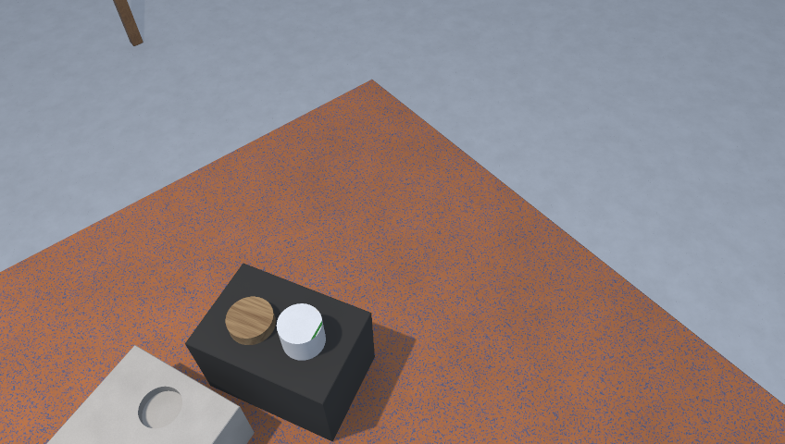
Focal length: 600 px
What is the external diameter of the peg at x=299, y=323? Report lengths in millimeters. roughly 30 mm
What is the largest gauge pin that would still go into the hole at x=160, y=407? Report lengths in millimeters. roughly 29 mm
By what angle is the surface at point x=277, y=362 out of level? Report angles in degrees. roughly 0 deg
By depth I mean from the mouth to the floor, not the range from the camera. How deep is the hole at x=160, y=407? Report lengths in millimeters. roughly 8 mm
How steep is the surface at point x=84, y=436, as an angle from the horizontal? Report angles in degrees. roughly 0 deg
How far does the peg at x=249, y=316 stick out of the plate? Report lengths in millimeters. roughly 10 mm
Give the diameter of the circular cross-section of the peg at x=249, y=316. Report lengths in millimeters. roughly 33 mm
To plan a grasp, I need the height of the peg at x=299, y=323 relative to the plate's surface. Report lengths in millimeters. roughly 24 mm
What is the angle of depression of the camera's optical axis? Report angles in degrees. roughly 52 deg
